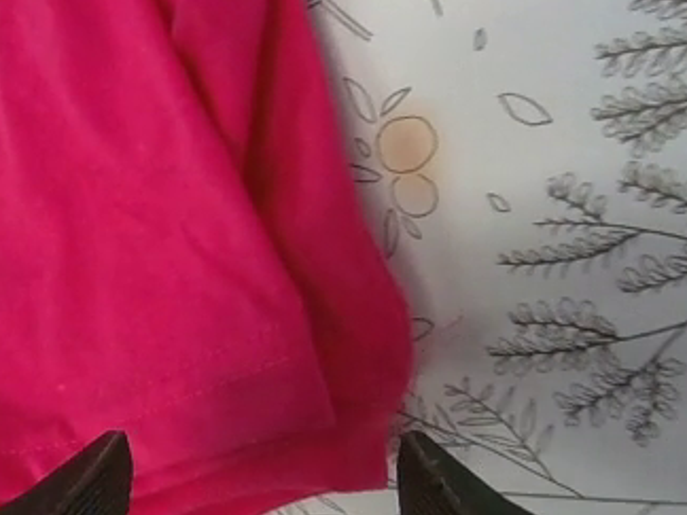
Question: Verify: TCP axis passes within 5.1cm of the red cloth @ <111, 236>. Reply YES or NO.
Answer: YES

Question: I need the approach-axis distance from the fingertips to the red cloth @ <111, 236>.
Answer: approx. 59mm

